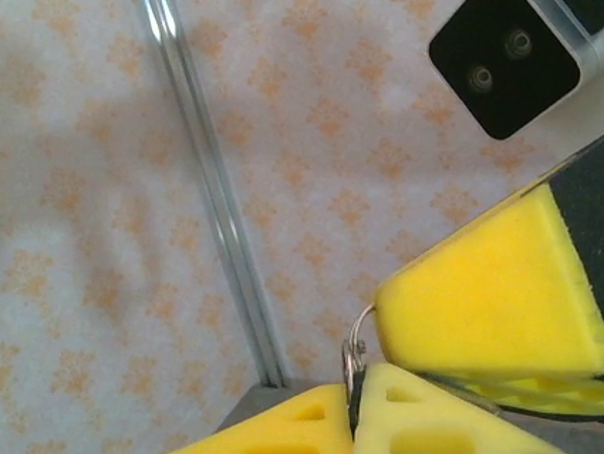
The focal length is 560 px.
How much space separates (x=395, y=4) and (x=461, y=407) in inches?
22.82

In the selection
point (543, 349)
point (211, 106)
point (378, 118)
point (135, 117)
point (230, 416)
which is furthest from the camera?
point (230, 416)

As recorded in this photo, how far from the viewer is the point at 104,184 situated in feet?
2.213

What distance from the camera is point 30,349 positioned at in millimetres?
604

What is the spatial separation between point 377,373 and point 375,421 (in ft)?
0.053

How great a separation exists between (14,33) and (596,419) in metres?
0.626

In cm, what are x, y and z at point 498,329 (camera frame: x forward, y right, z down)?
(9.6, 3.4, 1.8)

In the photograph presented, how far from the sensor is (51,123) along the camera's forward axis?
617 millimetres

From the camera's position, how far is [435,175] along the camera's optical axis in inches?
25.78

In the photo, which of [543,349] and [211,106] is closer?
[543,349]

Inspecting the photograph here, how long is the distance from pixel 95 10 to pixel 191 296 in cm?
38.6

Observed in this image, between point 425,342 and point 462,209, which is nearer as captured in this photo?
point 425,342

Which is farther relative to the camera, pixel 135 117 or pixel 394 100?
pixel 135 117

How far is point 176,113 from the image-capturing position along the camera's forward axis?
76.8 cm

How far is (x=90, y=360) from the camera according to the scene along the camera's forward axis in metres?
0.663

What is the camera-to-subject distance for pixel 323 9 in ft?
2.064

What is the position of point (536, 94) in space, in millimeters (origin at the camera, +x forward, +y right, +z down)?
(159, 70, -39)

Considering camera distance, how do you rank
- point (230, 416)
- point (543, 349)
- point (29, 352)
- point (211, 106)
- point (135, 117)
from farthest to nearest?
1. point (230, 416)
2. point (211, 106)
3. point (135, 117)
4. point (29, 352)
5. point (543, 349)

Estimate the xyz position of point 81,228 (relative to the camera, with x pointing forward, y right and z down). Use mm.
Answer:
(650, -246, 0)

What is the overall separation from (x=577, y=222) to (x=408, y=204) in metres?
0.598

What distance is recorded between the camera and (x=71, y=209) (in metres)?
0.639

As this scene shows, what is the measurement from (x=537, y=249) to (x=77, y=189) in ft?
2.048

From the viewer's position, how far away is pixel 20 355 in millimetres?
596
